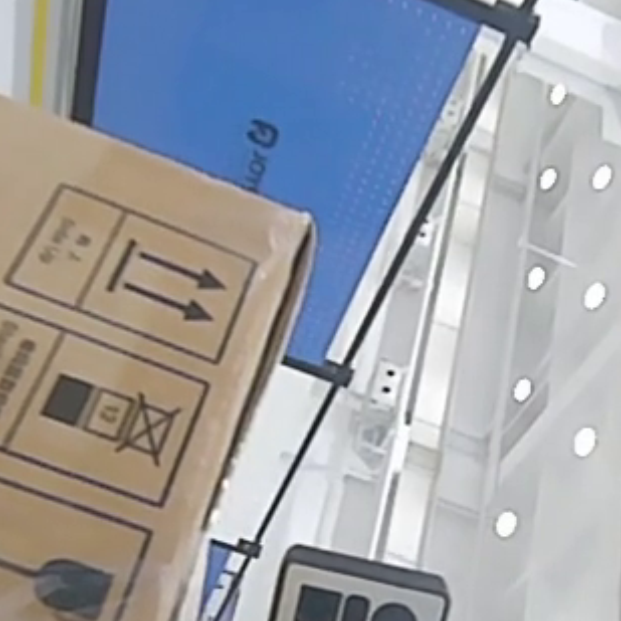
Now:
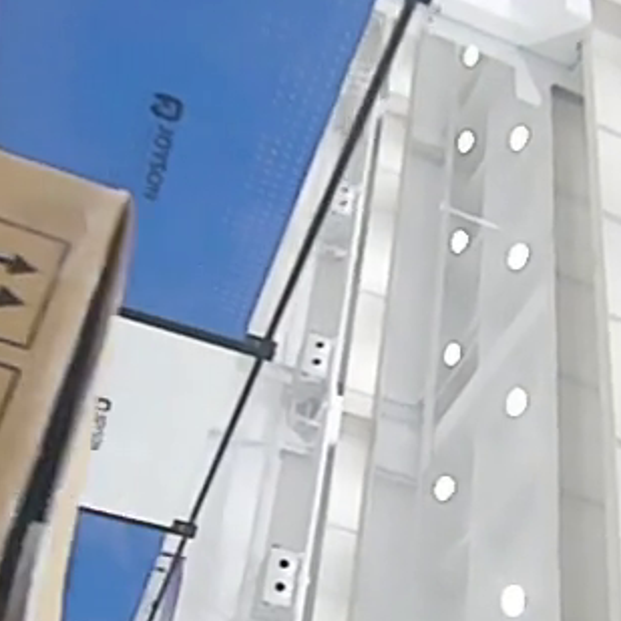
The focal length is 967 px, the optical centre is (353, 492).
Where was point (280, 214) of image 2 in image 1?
[366, 242]
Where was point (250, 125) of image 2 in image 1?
[342, 154]
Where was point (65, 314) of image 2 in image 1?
[251, 332]
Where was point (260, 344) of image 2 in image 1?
[337, 370]
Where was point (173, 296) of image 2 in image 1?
hidden
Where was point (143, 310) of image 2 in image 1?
hidden
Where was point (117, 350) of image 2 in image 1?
hidden
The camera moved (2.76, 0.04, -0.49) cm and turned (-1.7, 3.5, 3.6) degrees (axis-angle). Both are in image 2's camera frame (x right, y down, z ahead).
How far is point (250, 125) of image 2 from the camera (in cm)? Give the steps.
Same point in image 1: (342, 154)
Lens distortion: small
With the camera's turn undone = (342, 154) rotated by (1.7, -3.5, -3.6) degrees = (260, 124)
Parallax in x = 260 - 250 = 10 px
Pixels from centre = 260 - 353 = -93 px
Depth = (focal length * move right - pixels from centre * move ahead) / parallax = (967 * 2.76 - (-93) * (-0.49)) / 10 = (2668.92 - 45.57) / 10 = 2623.35 / 10 = 262.3 cm
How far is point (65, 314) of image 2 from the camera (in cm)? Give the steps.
Same point in image 1: (251, 332)
Lens distortion: small
With the camera's turn undone = (251, 332) rotated by (1.7, -3.5, -3.6) degrees = (179, 310)
Parallax in x = 179 - 65 = 114 px
Pixels from centre = 179 - 353 = -174 px
Depth = (focal length * move right - pixels from centre * move ahead) / parallax = (967 * 2.76 - (-174) * (-0.49)) / 114 = (2668.92 - 85.26) / 114 = 2583.66 / 114 = 22.7 cm
